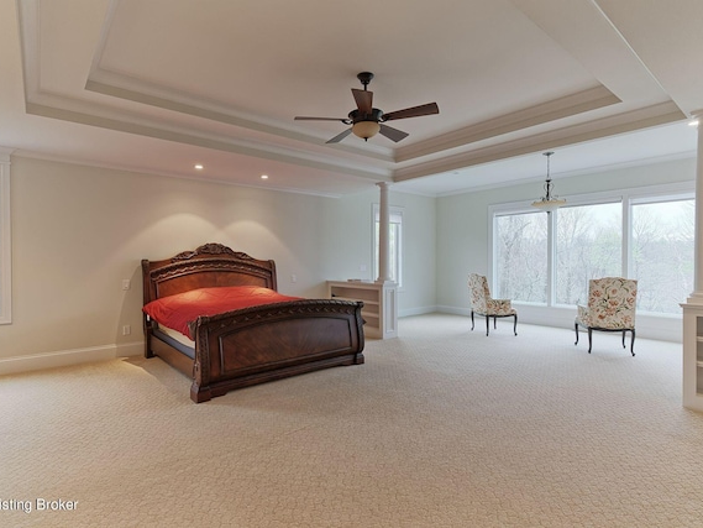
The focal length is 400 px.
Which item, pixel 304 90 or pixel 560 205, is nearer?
pixel 304 90

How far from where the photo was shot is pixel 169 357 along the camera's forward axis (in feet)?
14.7

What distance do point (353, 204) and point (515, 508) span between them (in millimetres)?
6012

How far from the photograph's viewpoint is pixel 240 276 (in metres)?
5.90

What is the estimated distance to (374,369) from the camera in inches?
178

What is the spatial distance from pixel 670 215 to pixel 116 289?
791 centimetres

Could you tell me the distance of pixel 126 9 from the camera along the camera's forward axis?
93.9 inches

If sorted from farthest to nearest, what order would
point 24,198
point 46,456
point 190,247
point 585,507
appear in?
point 190,247 → point 24,198 → point 46,456 → point 585,507

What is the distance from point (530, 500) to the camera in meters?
2.10

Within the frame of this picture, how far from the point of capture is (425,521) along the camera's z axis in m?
1.93

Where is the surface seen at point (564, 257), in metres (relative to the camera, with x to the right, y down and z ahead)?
(3.80, -0.11, 7.23)

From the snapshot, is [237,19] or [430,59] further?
[430,59]

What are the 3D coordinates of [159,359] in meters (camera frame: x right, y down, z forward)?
(-2.40, 1.19, 4.85)

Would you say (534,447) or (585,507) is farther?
(534,447)

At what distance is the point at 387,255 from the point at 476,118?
8.52 ft

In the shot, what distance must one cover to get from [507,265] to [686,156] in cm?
318

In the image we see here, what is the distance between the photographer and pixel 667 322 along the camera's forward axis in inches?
236

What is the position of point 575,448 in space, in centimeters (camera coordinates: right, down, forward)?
(148, 122, 268)

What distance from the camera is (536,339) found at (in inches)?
240

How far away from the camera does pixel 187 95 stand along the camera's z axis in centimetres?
360

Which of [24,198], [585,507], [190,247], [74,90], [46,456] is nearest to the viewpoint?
[585,507]

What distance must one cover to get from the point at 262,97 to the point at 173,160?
161cm

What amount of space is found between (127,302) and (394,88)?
417 cm
